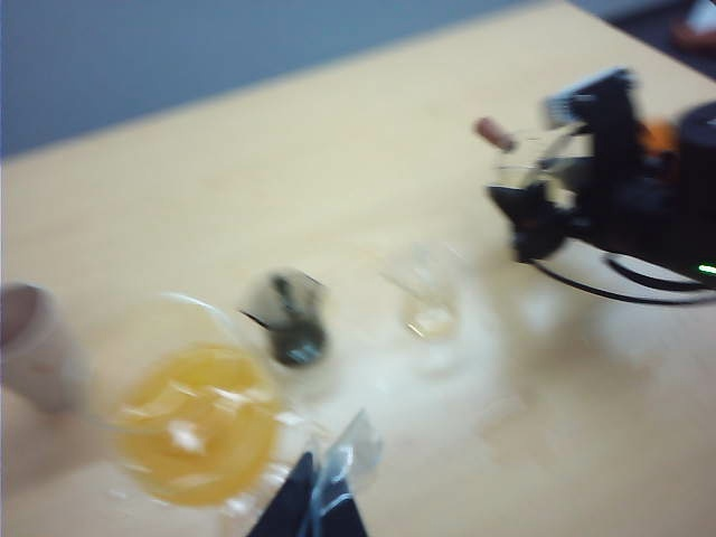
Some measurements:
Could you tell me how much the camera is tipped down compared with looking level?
roughly 49°
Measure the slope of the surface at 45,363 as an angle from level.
roughly 85°
